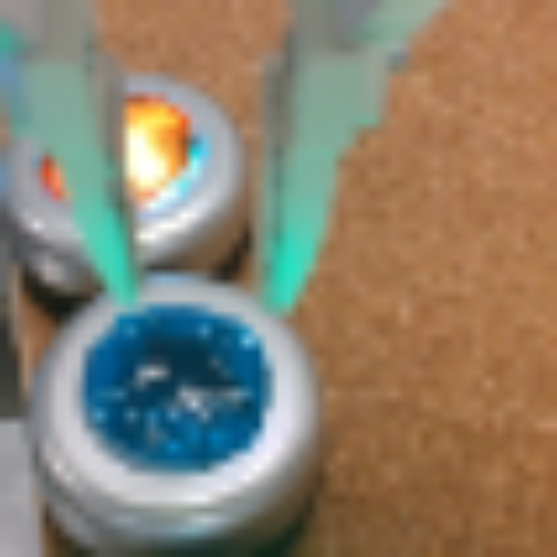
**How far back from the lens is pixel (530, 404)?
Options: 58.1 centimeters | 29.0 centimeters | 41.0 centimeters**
29.0 centimeters

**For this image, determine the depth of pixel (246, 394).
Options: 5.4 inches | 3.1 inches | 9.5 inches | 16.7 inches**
9.5 inches

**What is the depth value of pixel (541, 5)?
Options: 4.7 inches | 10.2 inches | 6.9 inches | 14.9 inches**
14.9 inches

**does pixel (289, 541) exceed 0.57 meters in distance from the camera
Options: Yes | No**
No

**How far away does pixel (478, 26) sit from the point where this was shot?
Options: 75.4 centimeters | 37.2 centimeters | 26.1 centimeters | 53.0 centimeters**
37.2 centimeters

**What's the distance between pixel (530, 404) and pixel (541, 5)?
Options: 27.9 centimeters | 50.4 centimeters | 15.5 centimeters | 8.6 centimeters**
15.5 centimeters

